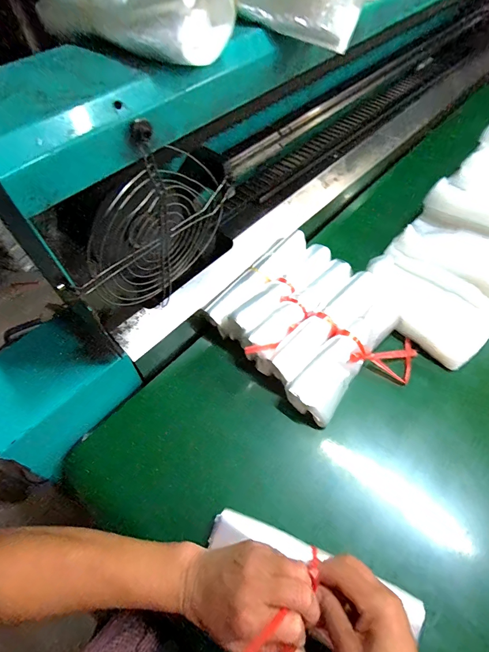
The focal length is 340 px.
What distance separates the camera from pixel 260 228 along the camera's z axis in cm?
53.1

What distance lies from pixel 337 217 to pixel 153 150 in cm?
45.3

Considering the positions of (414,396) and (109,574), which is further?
(414,396)

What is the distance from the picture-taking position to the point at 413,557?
35.2 centimetres

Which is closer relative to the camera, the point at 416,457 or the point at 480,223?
the point at 416,457

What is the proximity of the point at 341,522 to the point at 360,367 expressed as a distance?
0.622 feet

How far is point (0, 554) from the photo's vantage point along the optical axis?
0.921 feet

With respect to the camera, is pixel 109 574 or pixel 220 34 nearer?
pixel 220 34

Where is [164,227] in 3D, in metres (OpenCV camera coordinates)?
(-0.081, -0.099, 0.341)

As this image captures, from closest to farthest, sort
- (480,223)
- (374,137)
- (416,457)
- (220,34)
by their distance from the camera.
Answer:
1. (220,34)
2. (416,457)
3. (480,223)
4. (374,137)

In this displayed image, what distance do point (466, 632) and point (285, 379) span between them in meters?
0.29

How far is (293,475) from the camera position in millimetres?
428

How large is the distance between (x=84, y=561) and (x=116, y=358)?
0.674 feet

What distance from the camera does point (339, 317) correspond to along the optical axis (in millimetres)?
468

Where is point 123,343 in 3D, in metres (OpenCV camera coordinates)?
(-0.157, 0.023, 0.438)

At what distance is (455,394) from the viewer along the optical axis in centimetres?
45.1

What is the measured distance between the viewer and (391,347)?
48.5 cm

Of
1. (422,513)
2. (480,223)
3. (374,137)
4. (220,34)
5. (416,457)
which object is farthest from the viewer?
(374,137)

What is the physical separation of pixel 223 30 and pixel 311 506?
1.567ft

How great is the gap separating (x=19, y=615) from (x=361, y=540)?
1.073ft

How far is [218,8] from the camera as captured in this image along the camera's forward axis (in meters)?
0.26

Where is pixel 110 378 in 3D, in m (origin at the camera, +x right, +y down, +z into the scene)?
(-0.169, 0.067, 0.426)

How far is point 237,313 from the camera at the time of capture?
0.47m
